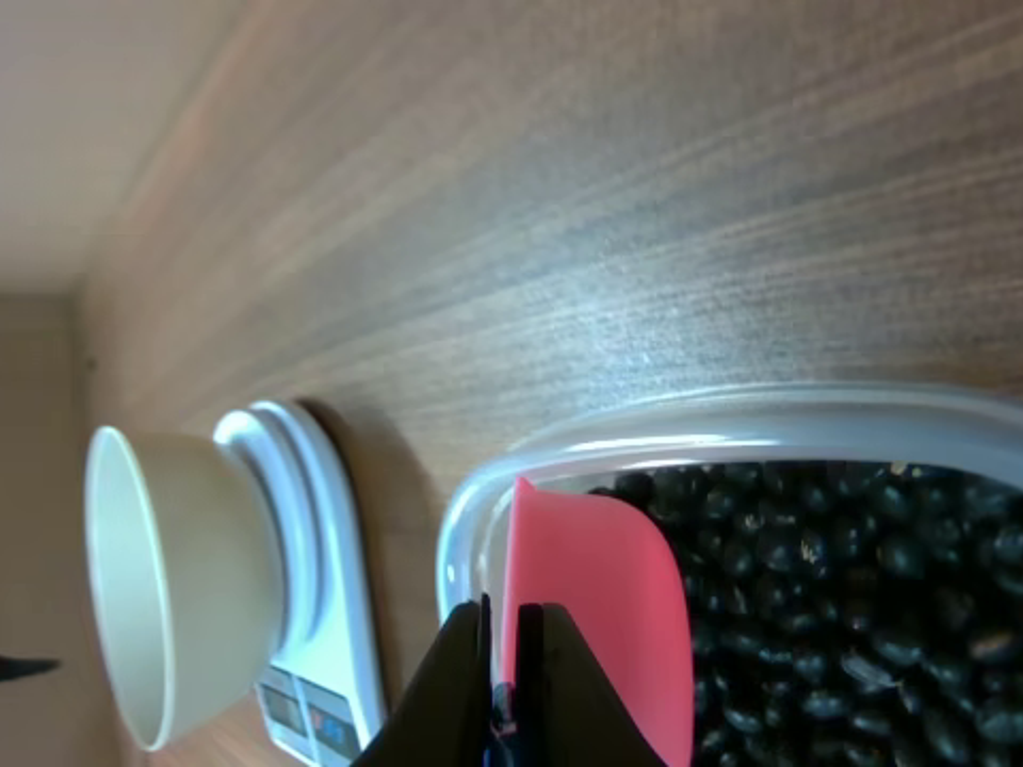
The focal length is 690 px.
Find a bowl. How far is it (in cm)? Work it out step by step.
Location: (186, 567)
Opposite edges: (166, 435), (206, 718)
Apparent span = sqrt((206 - 166)^2 + (718 - 435)^2) = 286 px
Real span ≈ 13.6 cm
Depth = focal length * real span / apparent span = 690 * 13.6 / 286 = 32.8 cm
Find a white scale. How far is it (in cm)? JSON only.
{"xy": [318, 684], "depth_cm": 37.6}
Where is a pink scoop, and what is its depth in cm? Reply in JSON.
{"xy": [589, 552], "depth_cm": 11.2}
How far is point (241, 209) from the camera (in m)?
0.466
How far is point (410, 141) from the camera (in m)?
0.310
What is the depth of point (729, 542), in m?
0.167
